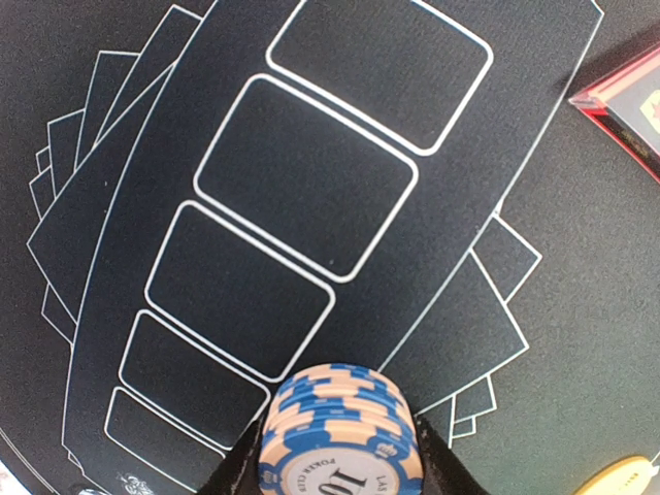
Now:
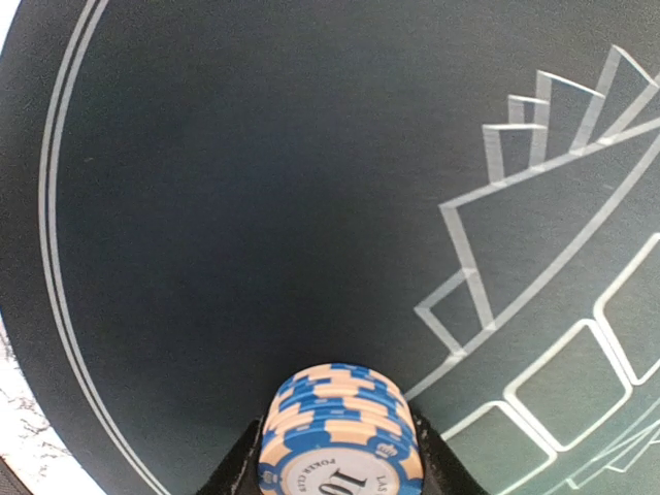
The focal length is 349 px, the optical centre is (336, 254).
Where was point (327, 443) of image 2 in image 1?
moved
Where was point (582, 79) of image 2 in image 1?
[69, 109]
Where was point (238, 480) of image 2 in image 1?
on the gripper
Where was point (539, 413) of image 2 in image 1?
[161, 402]
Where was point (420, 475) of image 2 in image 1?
on the gripper
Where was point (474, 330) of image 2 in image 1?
[69, 325]
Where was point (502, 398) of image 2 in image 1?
[119, 383]
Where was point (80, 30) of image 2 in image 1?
out of view
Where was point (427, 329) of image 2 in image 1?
[50, 326]
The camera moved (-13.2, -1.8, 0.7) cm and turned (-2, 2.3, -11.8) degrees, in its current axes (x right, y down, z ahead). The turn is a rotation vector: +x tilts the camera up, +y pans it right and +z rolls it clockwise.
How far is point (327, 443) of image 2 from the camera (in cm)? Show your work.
Same point in image 1: it moved, so can't triangulate
Depth by eye ≈ 6.7 cm
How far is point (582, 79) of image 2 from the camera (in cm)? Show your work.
Same point in image 1: (69, 109)
Lens distortion: too large to triangulate
Depth by eye ≈ 6.4 cm
